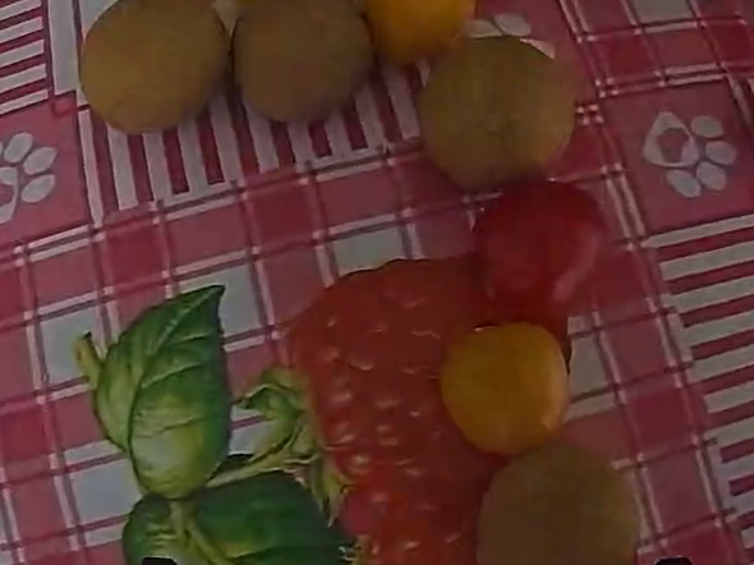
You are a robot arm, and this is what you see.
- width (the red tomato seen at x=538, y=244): 0.02 m.
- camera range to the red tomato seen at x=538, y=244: 0.12 m.
